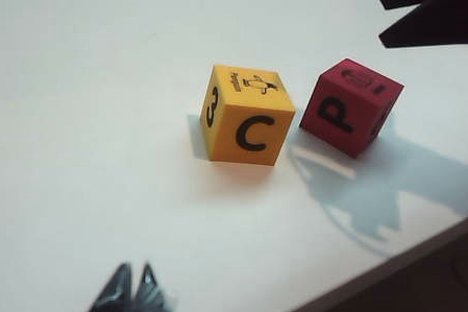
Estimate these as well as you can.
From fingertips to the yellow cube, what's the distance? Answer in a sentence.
The gap is 22.9 cm.
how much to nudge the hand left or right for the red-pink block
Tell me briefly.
Best guess: 13.4 cm to the right.
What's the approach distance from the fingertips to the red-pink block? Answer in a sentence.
It's 24.4 cm.
